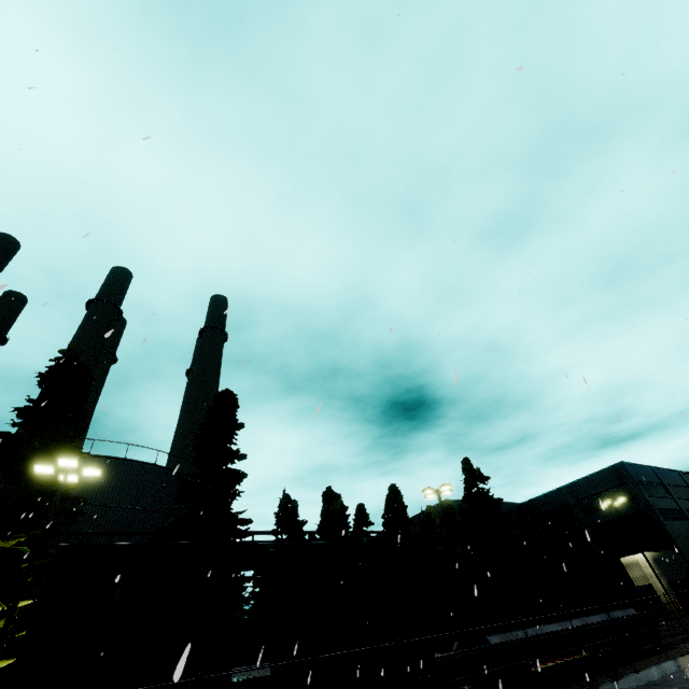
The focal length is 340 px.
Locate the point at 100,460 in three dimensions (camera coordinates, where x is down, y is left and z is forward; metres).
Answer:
(7.66, 16.15, 22.81)

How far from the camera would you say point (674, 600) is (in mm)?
31828

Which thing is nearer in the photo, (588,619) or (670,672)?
(670,672)

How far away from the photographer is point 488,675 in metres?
11.9

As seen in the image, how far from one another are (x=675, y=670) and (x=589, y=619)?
10.5 feet

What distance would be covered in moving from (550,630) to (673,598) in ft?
102

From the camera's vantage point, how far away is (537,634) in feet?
44.4

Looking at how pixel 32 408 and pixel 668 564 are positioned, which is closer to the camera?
pixel 32 408

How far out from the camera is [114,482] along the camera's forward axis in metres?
22.5

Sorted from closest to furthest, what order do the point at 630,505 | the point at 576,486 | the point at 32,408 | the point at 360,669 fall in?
the point at 360,669, the point at 32,408, the point at 630,505, the point at 576,486

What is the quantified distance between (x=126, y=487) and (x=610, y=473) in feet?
179

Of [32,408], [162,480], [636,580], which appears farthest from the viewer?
[636,580]

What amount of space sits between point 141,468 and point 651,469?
203ft

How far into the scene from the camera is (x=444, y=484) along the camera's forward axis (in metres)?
24.9

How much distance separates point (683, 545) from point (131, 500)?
5626 cm

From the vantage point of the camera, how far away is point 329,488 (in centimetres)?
4325

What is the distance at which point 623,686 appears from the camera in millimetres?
11188

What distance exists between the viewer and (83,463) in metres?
22.2

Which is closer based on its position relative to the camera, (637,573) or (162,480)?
(162,480)

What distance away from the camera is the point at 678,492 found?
47.4 metres

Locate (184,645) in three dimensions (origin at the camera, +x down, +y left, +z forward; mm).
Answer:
(7472, 3970, 8555)

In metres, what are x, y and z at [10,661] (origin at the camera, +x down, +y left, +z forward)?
(12.81, 13.50, 13.91)

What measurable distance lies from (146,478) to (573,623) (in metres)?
25.4
